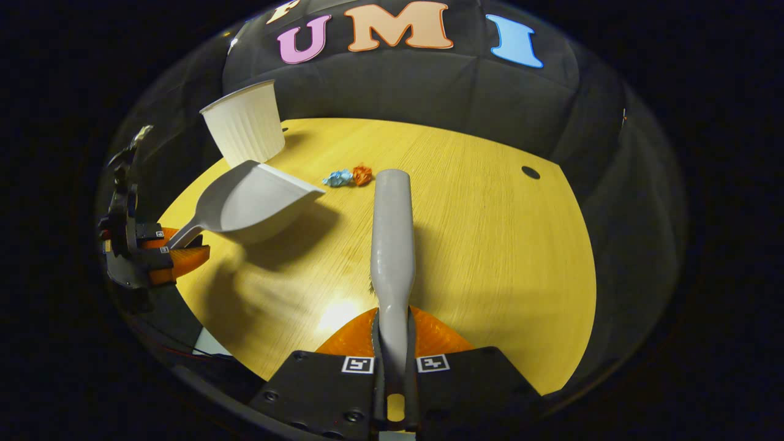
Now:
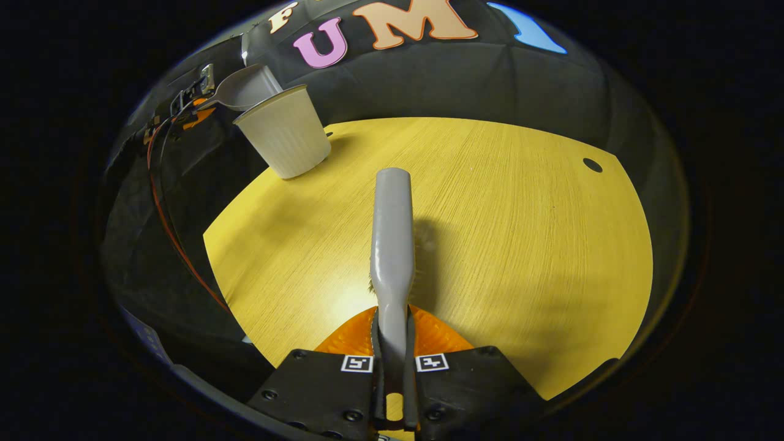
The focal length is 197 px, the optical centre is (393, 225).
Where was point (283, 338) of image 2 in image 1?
[464, 313]
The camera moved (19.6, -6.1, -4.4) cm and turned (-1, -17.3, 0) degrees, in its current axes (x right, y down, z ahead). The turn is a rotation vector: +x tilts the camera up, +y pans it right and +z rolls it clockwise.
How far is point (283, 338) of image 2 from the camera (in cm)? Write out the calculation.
Match in image 1: (464, 313)
Lens distortion: too large to triangulate
Depth by eye ~ 14.6 cm
